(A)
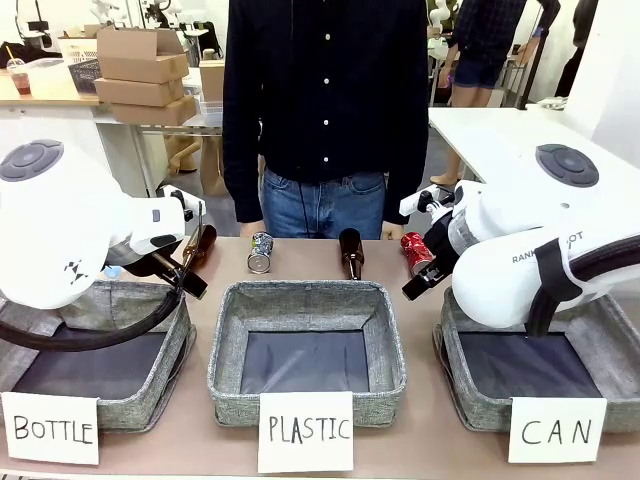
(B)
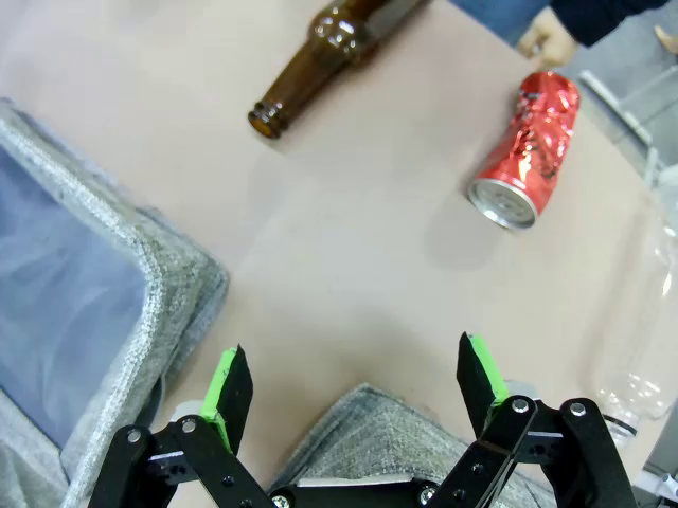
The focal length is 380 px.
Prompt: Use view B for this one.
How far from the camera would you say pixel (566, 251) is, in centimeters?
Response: 27.5

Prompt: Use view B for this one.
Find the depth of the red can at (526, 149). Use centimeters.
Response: 23.2

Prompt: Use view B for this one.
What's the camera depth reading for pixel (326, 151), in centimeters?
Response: 25.7

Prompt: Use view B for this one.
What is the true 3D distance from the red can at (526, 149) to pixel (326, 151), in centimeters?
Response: 13.8

